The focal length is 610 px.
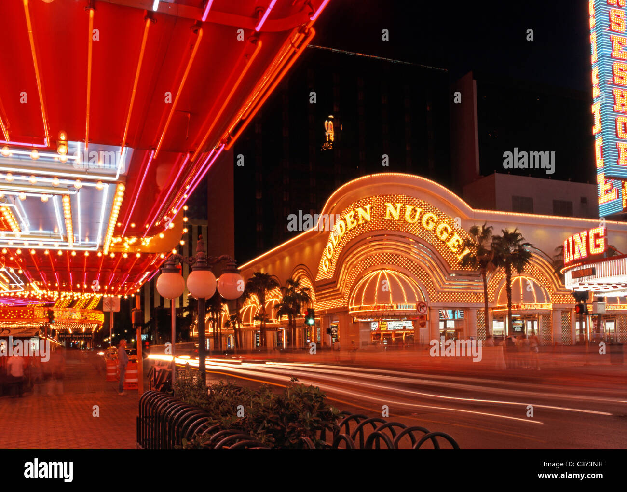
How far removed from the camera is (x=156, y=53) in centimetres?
577

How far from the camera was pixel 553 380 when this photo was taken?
73.7 feet

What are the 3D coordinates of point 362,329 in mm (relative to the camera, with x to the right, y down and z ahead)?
(4429, 7527, 54906)

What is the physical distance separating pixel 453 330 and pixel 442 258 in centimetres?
705

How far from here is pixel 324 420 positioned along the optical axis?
6.01m

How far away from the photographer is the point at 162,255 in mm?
20203

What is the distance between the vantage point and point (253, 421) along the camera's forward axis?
5.79 m

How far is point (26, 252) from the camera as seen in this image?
18984 mm

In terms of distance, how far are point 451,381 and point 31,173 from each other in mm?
16796

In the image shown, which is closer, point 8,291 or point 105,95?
point 105,95

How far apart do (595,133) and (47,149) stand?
78.9 feet

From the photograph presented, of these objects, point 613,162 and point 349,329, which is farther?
point 349,329

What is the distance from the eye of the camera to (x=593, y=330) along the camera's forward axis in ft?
207

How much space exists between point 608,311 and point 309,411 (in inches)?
2450

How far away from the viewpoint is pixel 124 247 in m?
18.5

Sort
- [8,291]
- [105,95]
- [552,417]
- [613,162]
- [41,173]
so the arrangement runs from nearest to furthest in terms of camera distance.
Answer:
[105,95]
[41,173]
[552,417]
[613,162]
[8,291]

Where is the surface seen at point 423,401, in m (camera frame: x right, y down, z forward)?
(2.86, 4.04, 15.82)

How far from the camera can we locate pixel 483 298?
56.0m

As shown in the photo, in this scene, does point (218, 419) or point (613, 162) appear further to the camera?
point (613, 162)

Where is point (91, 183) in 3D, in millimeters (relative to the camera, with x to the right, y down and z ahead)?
(-3977, -1127, 10867)

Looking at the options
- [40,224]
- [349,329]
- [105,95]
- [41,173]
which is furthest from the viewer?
[349,329]

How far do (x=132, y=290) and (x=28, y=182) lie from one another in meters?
21.8

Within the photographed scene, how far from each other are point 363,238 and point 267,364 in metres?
18.3
